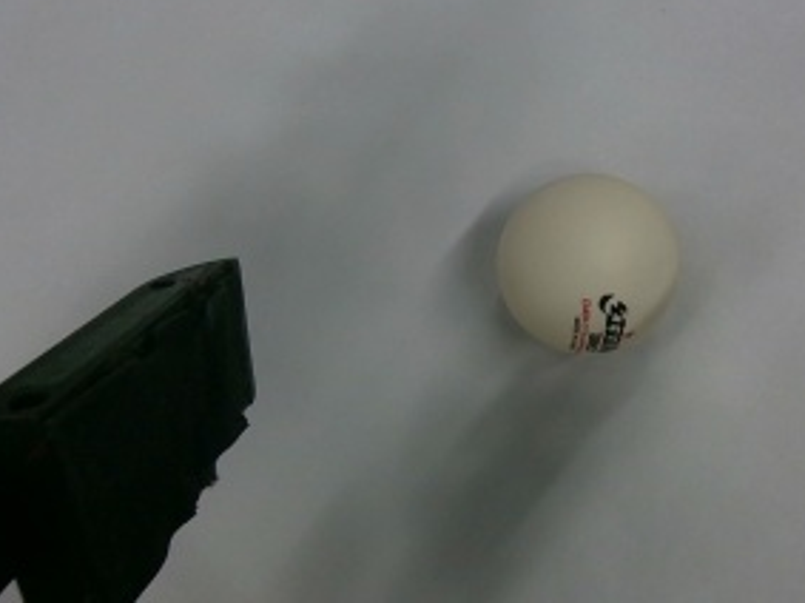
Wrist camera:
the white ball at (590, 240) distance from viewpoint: 12.2 cm
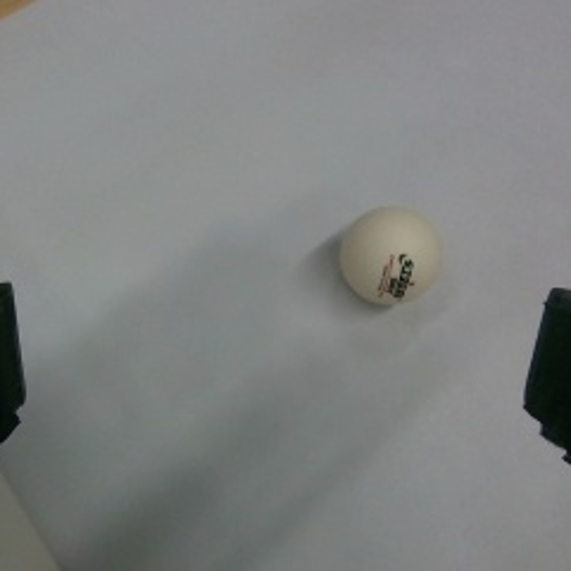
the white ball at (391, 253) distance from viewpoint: 19.3 cm
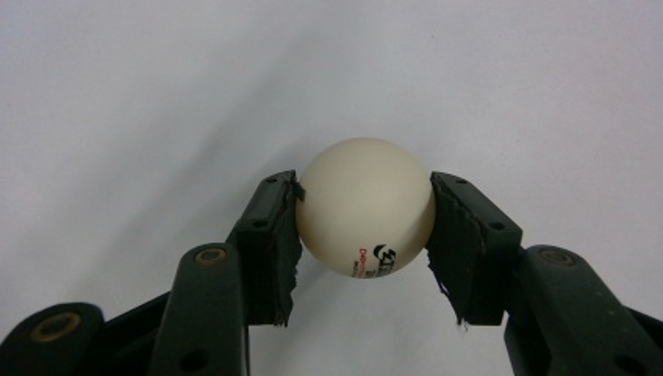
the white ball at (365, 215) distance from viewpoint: 7.4 cm
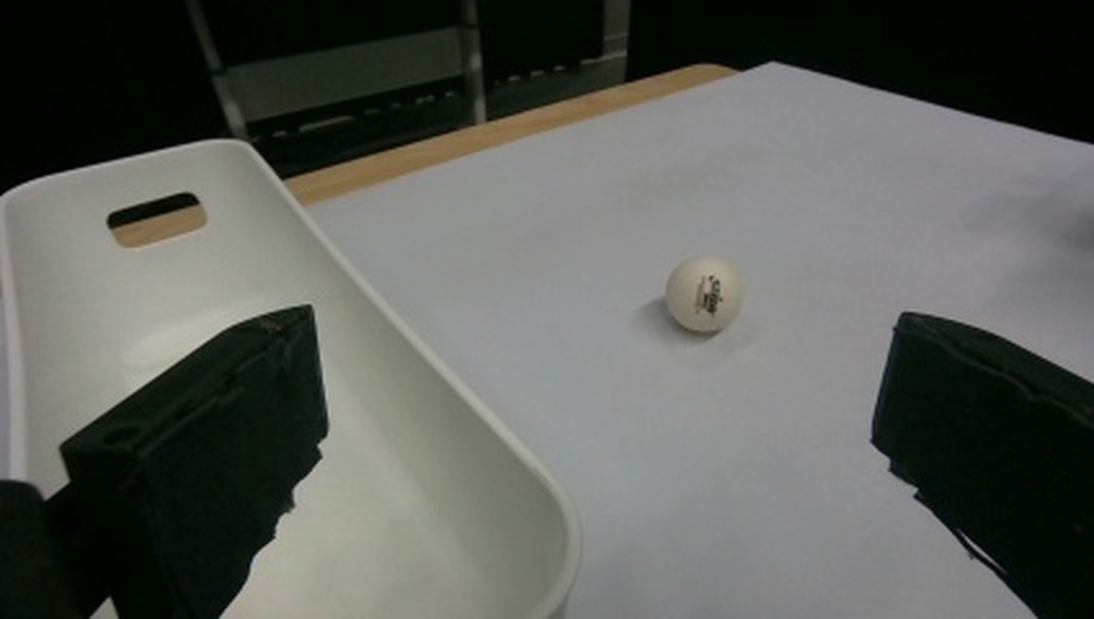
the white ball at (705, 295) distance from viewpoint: 27.8 cm
